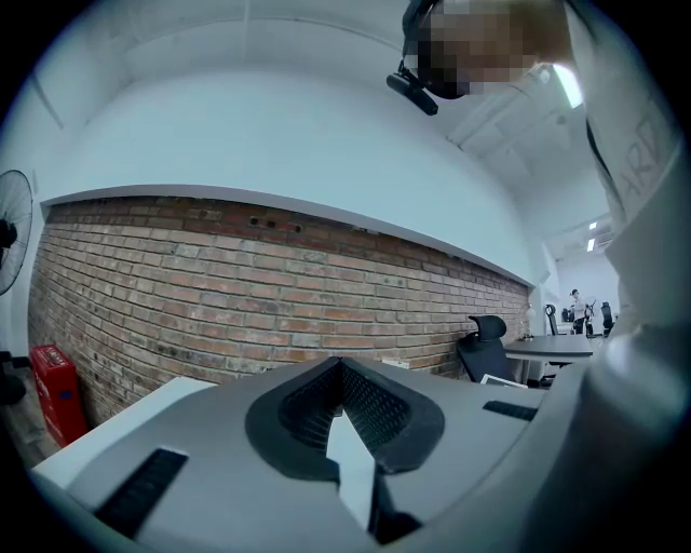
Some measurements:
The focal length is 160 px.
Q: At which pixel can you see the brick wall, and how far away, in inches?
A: (215, 280), 22 inches
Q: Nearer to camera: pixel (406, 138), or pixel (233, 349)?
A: pixel (233, 349)
